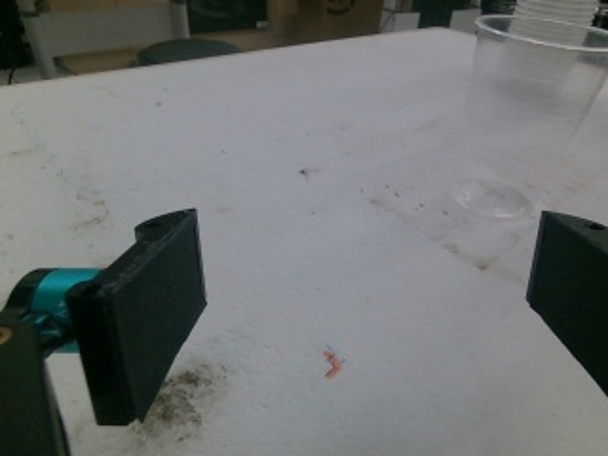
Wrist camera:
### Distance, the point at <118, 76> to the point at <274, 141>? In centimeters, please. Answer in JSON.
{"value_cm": 19.8}

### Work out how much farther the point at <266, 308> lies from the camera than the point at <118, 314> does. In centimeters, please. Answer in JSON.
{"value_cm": 9.6}

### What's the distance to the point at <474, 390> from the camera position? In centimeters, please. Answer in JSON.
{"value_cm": 13.5}

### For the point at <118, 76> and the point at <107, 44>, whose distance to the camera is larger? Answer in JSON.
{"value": "point at <107, 44>"}

